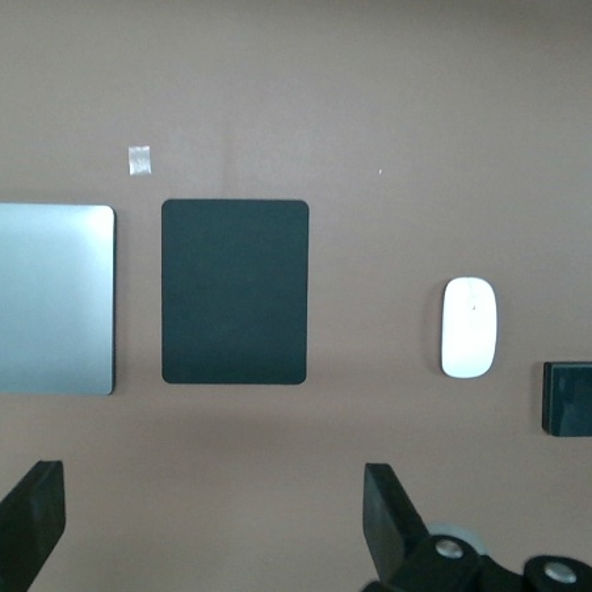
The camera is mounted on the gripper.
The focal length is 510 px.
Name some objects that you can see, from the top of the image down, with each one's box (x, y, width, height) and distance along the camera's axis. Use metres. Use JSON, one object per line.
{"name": "silver tape piece", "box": [129, 146, 23, 30], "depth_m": 0.558}
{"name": "black mouse pad", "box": [161, 200, 147, 185], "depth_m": 0.568}
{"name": "white computer mouse", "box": [441, 277, 56, 101], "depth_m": 0.556}

